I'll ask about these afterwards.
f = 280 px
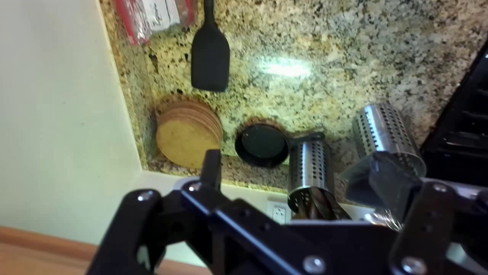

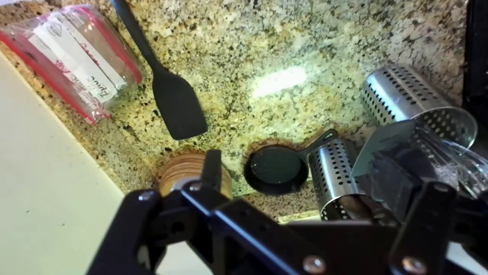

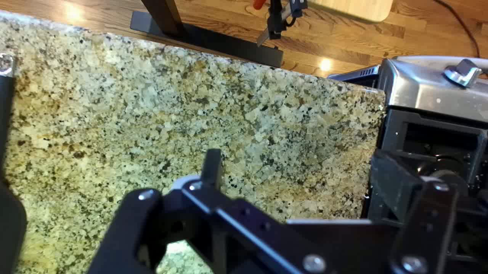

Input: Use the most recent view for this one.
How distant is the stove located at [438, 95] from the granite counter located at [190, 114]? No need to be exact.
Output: Around 17 inches
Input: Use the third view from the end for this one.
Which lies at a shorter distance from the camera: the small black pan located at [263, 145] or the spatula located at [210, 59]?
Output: The spatula
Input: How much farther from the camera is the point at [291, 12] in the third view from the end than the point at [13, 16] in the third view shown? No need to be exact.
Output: 8 inches
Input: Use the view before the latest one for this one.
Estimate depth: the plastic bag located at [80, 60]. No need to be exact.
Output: Around 20 inches
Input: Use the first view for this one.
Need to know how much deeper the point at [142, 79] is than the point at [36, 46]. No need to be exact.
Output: Around 12 inches
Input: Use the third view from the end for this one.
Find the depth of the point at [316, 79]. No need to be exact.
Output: Around 27 inches
